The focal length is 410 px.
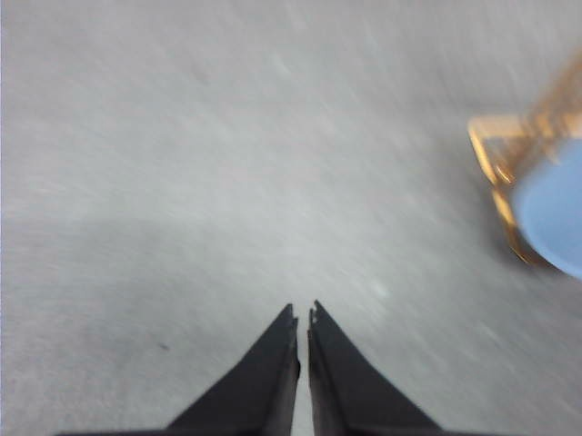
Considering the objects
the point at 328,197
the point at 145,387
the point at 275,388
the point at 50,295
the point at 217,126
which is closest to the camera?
the point at 275,388

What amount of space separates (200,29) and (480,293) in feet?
1.24

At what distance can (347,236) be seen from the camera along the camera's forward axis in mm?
323

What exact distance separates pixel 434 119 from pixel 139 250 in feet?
0.94

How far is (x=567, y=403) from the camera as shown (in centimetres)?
26.8

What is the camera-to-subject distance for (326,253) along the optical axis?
1.030 feet

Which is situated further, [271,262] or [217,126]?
[217,126]

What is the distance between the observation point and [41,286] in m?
0.29

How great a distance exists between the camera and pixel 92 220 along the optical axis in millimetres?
318

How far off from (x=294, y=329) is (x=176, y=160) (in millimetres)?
276

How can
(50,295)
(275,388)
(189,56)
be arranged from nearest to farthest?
(275,388)
(50,295)
(189,56)

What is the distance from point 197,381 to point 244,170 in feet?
0.56

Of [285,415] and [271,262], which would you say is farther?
[271,262]

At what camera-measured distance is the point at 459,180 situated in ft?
1.18

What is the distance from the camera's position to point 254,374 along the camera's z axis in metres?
0.09

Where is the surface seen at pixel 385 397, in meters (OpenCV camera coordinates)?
(0.015, 0.034, 0.078)

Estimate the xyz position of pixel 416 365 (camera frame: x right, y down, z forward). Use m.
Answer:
(0.076, 0.098, 0.275)

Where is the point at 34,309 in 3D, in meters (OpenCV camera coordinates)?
(-0.181, 0.062, 0.280)

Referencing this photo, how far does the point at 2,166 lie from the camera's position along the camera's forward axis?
13.34 inches

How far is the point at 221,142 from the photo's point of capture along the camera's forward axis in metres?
0.37

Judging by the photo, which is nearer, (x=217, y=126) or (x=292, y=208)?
(x=292, y=208)

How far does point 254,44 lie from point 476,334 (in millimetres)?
346
